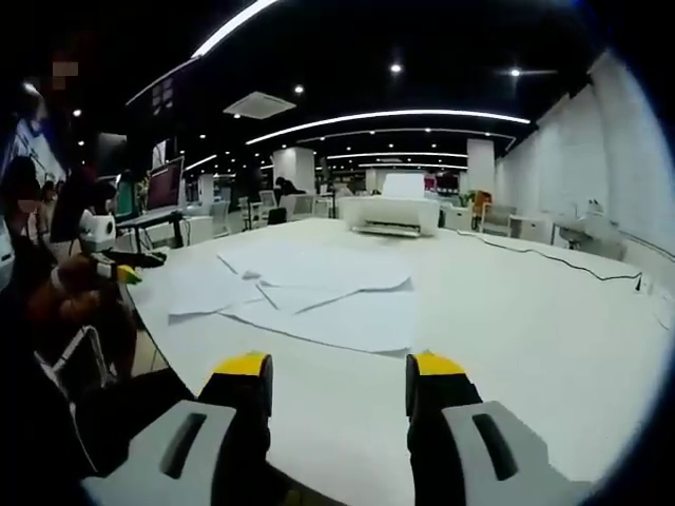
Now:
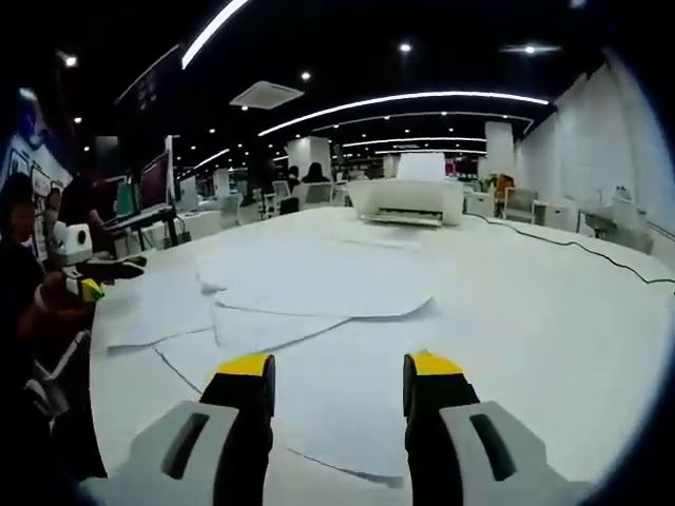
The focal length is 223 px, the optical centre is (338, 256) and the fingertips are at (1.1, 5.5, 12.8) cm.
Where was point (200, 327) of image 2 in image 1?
[254, 298]
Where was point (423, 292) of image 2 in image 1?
[408, 292]
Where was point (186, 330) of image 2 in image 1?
[242, 300]
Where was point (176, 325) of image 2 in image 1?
[231, 298]
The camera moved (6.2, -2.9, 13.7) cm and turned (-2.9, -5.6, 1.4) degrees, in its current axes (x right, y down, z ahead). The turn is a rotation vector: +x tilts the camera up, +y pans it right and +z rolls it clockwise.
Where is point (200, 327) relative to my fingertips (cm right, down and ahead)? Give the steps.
Same point in image 1: (254, 298)
Lens distortion: too large to triangulate
Depth by eye ≈ 21.7 cm
Right of the camera ≈ -16.2 cm
Down from the camera ≈ 8.4 cm
From the fingertips = (right, down, depth) - fingertips = (-16.2, 8.4, 21.7) - (1.1, 5.5, 12.8) = (-17.3, 2.9, 8.9) cm
Between the fingers? no
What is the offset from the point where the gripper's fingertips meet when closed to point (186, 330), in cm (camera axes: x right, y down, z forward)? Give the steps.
Same point in image 1: (242, 300)
Lens distortion: too large to triangulate
Depth by eye ≈ 20.9 cm
Right of the camera ≈ -18.1 cm
Down from the camera ≈ 8.9 cm
From the fingertips = (right, down, depth) - fingertips = (-18.1, 8.9, 20.9) - (1.1, 5.5, 12.8) = (-19.2, 3.4, 8.1) cm
Between the fingers? no
